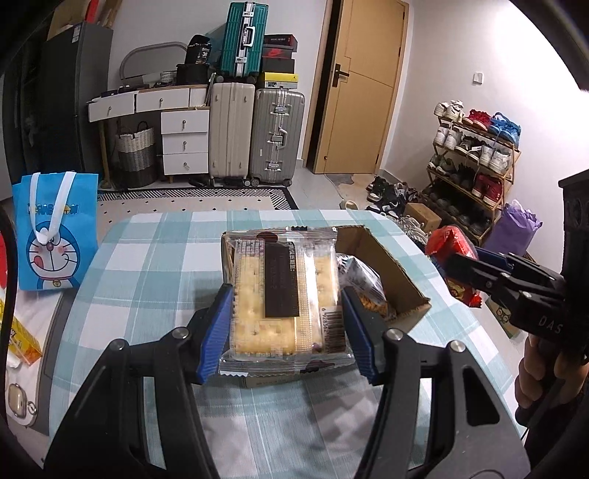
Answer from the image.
Question: Tell me the distance between the camera and the surface at (311,50).
Answer: approx. 2.19 meters

Question: Tell me the distance between the camera and the surface at (169,240).
Answer: approx. 0.51 meters

Question: Tell me the distance between the camera and the surface at (183,198).
Answer: approx. 1.90 meters

Question: Tell me the distance between the camera and the surface at (345,106).
Answer: approx. 2.57 meters

Question: Tell me the distance between the camera and the surface at (402,196).
Answer: approx. 2.23 meters

Question: Tell me the distance between the camera and the surface at (268,97).
Answer: approx. 1.81 meters

Question: Looking at this photo, what's the depth of the surface at (187,80)?
Answer: approx. 1.58 meters

